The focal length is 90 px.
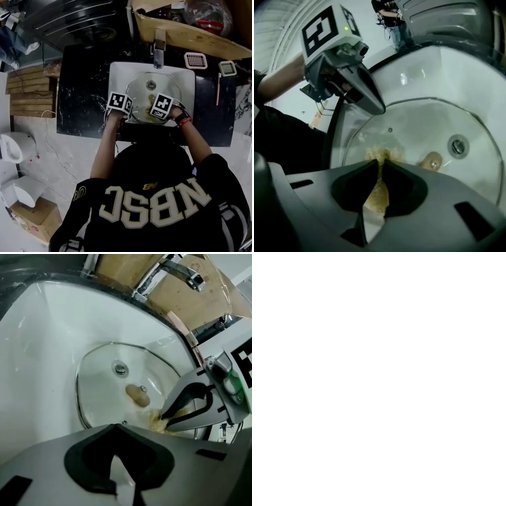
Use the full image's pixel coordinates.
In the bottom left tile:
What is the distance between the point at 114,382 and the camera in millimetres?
235

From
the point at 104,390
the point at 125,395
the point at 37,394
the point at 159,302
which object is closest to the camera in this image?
the point at 37,394

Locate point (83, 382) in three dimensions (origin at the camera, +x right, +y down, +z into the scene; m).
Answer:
(-0.082, 0.004, 0.165)

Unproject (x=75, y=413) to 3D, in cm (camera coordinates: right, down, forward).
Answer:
(-7.6, 5.1, 12.1)

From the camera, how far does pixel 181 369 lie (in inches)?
12.28

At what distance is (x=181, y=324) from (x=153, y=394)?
276 mm

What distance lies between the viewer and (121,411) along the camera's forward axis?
192 mm

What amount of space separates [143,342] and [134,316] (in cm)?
10.6

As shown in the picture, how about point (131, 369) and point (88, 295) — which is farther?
point (131, 369)

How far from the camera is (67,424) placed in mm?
100

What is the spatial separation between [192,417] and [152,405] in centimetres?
13.7

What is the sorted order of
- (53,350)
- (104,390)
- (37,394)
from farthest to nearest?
(104,390)
(53,350)
(37,394)

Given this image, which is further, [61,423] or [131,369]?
[131,369]

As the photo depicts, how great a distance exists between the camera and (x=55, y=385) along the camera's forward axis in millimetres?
110

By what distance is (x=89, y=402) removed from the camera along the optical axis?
0.505 feet

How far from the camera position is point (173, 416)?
0.495 ft

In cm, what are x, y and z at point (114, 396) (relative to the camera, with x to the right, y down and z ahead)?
(-2.5, 3.7, 20.6)

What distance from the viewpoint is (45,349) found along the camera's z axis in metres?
0.104

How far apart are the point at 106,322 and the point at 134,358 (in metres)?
0.159

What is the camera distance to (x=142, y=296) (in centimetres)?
18.9

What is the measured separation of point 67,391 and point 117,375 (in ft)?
0.489

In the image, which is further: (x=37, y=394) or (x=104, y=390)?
(x=104, y=390)

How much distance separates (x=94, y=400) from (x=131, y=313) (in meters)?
0.215
